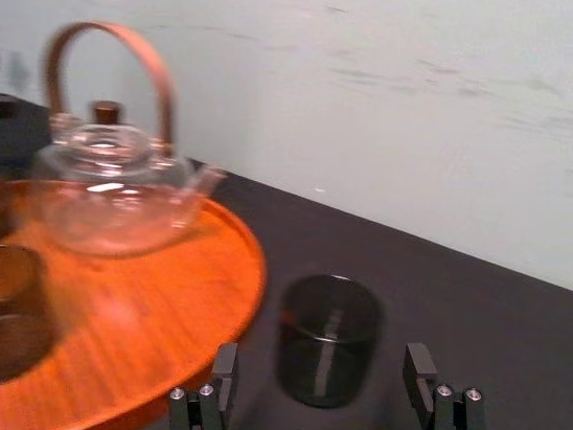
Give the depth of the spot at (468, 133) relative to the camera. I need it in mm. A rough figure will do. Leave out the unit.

416

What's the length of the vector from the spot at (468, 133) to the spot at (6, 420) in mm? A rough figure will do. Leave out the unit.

435

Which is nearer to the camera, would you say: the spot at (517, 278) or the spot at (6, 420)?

spot at (6, 420)

